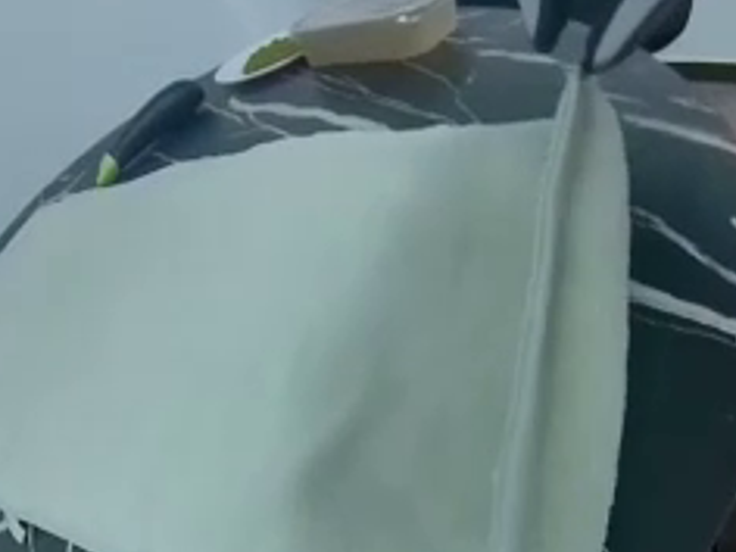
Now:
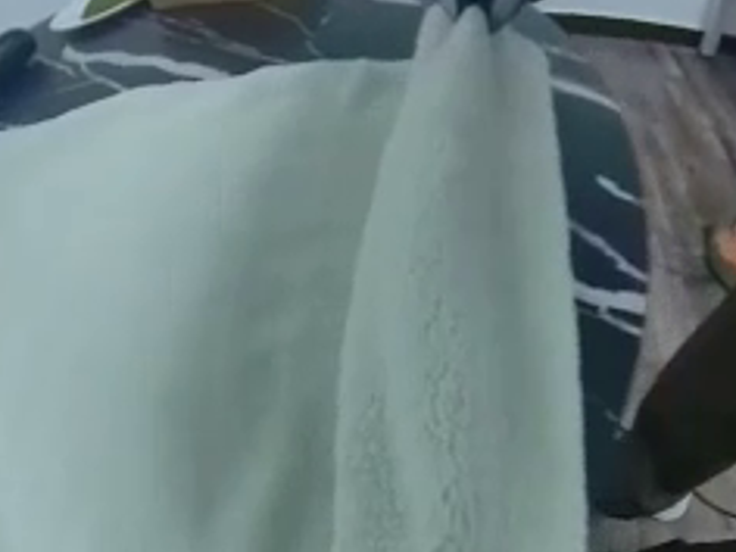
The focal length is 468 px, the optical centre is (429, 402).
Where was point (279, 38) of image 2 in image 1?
[428, 95]
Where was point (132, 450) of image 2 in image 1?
[305, 441]
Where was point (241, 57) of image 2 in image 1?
[395, 111]
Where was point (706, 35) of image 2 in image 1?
out of view
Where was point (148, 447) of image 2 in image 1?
[319, 439]
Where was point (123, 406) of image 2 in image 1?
[298, 404]
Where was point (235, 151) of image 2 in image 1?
[398, 193]
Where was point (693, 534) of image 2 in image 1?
out of view
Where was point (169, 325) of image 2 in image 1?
[343, 339]
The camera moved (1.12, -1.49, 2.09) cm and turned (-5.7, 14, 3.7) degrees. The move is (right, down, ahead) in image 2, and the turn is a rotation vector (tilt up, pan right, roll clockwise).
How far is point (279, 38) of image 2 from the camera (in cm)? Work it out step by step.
In image 1: (428, 95)
Lens distortion: too large to triangulate
Depth by eye ~ 26.8 cm
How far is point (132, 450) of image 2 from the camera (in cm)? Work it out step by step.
In image 1: (305, 441)
Lens distortion: too large to triangulate
Depth by eye ~ 15.3 cm
